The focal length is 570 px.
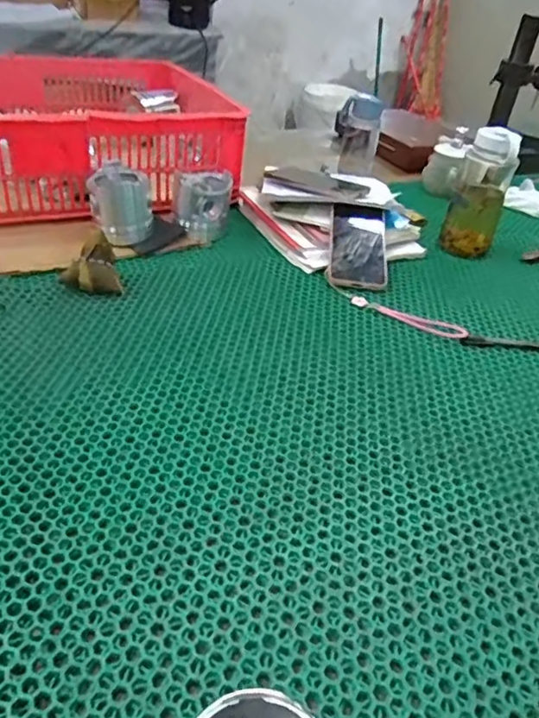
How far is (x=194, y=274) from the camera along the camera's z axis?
2.451ft

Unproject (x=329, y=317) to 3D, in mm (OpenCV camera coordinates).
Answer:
(73, -51, 690)

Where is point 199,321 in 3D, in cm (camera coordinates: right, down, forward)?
(-8.2, -4.4, 65.8)

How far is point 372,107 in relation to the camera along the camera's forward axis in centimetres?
102.9

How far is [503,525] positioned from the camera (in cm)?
45.7

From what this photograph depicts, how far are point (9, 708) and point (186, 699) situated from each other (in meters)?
0.10

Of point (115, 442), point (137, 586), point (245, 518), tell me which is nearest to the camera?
point (137, 586)

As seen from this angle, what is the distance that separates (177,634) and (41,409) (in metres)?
0.25

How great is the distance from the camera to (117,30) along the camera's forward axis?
1.98 m

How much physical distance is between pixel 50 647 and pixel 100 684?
4.1 cm

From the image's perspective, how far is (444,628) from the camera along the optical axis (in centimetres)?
38.4

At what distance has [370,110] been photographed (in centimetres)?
103.1

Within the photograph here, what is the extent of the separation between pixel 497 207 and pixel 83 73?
79.2cm

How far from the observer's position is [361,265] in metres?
0.77

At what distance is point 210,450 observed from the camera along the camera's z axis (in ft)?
1.63

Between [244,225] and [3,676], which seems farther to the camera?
[244,225]

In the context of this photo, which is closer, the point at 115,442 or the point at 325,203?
the point at 115,442

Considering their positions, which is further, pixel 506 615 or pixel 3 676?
pixel 506 615

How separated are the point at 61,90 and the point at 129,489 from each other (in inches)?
35.91

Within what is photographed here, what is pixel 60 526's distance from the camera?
0.42 m

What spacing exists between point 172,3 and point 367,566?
2.19 meters

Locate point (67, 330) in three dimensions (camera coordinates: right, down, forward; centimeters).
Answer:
(-22.2, -3.1, 62.4)

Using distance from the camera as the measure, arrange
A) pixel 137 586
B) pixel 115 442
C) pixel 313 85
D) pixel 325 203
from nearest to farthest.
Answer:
pixel 137 586 → pixel 115 442 → pixel 325 203 → pixel 313 85
